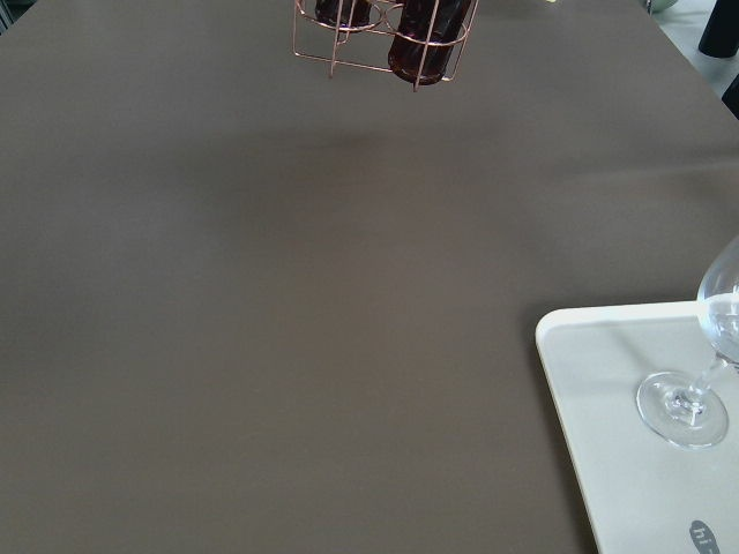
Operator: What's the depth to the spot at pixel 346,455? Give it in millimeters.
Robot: 431 mm.
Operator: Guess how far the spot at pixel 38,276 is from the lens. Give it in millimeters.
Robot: Roughly 578 mm from the viewpoint.
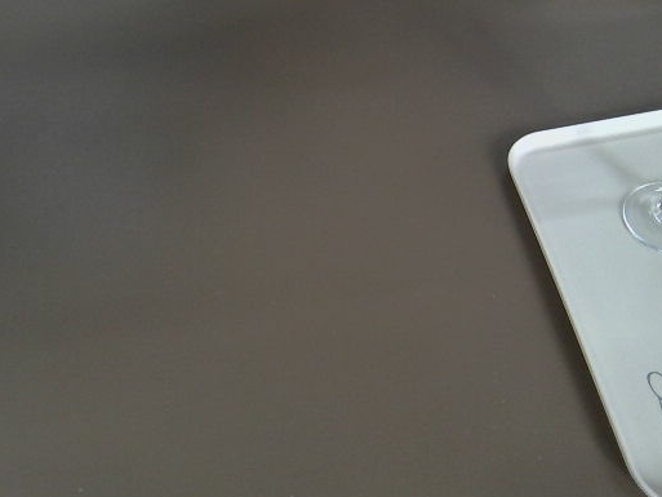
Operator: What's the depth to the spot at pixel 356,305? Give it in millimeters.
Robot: 455 mm.
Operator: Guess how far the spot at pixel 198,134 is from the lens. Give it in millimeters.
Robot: Roughly 589 mm from the viewpoint.
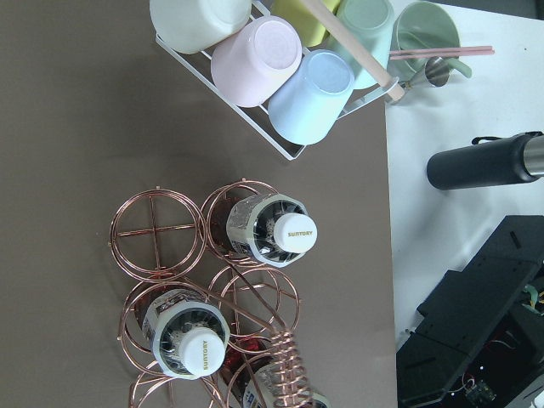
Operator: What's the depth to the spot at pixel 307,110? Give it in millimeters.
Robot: 394 mm.
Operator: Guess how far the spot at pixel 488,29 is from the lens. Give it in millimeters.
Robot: Roughly 791 mm from the viewpoint.
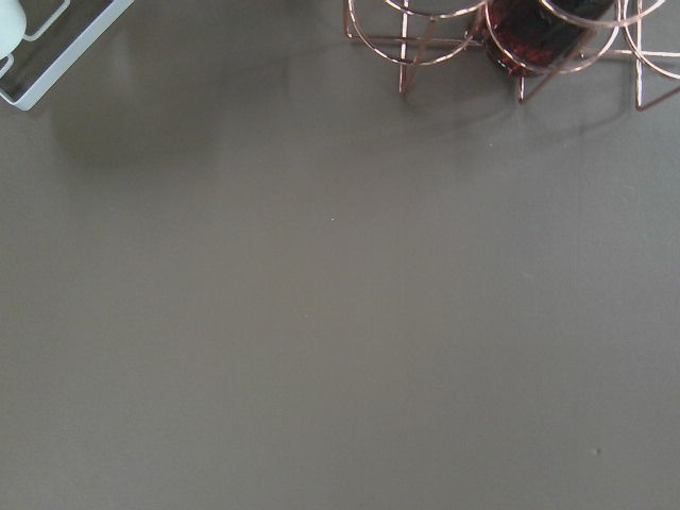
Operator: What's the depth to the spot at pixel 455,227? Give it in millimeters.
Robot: 369 mm.
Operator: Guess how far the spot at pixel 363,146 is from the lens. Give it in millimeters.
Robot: Roughly 372 mm from the viewpoint.
